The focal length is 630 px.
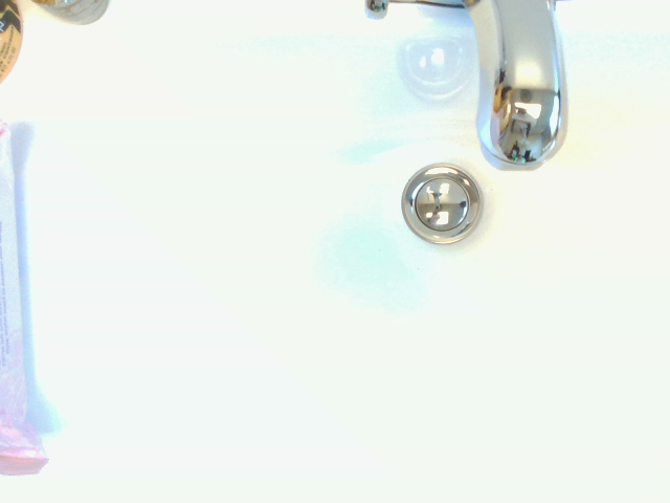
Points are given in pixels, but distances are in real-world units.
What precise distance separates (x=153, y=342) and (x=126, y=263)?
0.211 feet

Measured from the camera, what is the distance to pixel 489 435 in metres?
0.47

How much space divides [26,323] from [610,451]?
1.469ft

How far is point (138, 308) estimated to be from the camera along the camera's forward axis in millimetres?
491

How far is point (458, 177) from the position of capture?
1.579 feet

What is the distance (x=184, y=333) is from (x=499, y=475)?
0.26 meters

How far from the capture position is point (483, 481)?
467 mm

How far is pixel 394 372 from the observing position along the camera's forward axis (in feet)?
1.56

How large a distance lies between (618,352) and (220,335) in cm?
29.5

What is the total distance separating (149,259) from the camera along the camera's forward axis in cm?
49.3

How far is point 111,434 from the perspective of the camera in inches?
19.13

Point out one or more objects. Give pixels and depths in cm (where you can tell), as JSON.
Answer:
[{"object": "spout", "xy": [518, 94]}, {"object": "drain", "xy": [443, 202], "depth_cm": 47.8}]

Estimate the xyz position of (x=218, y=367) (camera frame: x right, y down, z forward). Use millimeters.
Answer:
(-90, 93, 484)

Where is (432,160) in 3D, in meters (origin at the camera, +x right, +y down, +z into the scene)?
(0.074, -0.065, 0.487)

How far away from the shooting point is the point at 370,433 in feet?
1.55
